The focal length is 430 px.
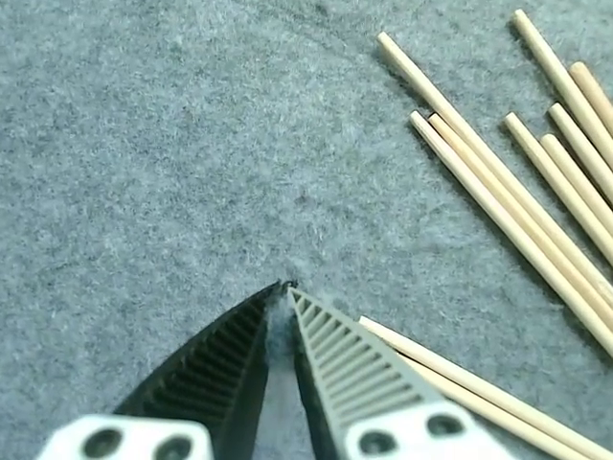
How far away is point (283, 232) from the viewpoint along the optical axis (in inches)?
6.63

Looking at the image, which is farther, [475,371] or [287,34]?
[287,34]

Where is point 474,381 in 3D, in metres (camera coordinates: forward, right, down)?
(0.155, 0.060, 0.054)

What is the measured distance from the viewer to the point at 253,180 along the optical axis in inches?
6.77

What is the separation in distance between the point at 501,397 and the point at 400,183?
0.09m

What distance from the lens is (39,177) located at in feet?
0.58

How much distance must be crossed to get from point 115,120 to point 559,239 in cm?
17.9

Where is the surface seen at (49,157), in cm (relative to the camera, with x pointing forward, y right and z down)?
(17.8, -10.6, -3.0)

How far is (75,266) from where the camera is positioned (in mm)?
171

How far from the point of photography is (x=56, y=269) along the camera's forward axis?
17.2cm

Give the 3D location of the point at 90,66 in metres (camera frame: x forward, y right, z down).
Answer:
(0.183, -0.091, -0.069)

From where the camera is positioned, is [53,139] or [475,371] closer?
[475,371]

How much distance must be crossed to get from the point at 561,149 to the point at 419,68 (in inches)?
2.46

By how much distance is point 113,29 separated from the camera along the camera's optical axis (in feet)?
0.61

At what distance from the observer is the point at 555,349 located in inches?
6.22

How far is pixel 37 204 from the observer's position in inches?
6.92

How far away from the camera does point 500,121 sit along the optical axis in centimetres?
17.0

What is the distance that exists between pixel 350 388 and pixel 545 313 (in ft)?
0.34

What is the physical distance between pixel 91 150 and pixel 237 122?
6.1 cm

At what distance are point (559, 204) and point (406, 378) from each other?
0.11 m
